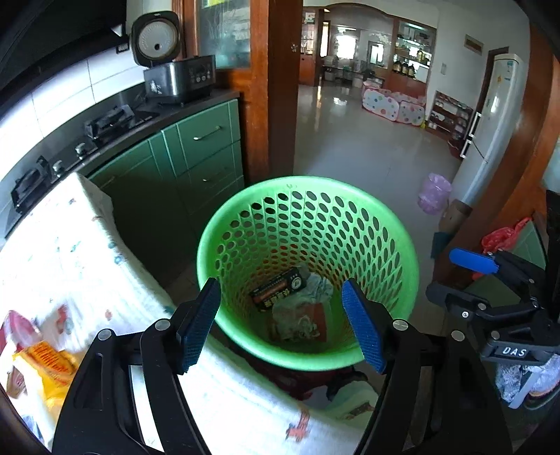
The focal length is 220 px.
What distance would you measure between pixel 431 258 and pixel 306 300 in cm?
117.5

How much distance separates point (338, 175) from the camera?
65.92 inches

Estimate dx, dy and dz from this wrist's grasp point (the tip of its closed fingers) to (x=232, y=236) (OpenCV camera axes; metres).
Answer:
(-0.069, -0.021, 0.166)

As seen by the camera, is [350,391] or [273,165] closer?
[350,391]

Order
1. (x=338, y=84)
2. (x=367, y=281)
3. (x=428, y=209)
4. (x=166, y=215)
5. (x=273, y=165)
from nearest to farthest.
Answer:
(x=367, y=281)
(x=166, y=215)
(x=273, y=165)
(x=428, y=209)
(x=338, y=84)

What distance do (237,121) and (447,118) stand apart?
144.61 inches

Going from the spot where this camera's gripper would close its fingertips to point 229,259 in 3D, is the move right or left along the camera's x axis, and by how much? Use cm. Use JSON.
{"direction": "left", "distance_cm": 7.3}

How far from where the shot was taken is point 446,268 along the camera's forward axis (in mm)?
898

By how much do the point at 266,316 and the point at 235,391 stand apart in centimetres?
25.1

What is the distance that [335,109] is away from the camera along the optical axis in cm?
296.4

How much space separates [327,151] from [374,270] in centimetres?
182.5

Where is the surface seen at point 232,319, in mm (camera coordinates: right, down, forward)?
(-46, 87, 184)

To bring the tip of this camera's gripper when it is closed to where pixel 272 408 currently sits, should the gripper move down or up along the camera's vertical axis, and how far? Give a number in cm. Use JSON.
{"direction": "down", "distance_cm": 10.2}

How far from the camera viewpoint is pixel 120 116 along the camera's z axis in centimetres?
59.6

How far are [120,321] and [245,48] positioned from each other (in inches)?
41.58

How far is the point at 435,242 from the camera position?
1184 millimetres

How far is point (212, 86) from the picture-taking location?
73.3 centimetres

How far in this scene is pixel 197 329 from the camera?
0.258 ft

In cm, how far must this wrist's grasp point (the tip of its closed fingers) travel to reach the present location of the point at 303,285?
29.8

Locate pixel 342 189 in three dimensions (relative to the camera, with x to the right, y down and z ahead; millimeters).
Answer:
(94, -57, 324)

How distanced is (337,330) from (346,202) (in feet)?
0.731

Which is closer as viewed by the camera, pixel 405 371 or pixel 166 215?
pixel 405 371

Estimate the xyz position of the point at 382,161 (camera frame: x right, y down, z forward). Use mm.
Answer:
(989, -631, 1894)

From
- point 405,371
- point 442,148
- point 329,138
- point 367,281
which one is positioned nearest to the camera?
point 405,371

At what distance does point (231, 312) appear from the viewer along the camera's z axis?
0.198m

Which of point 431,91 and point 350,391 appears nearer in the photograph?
point 350,391

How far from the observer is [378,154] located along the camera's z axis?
1994 mm
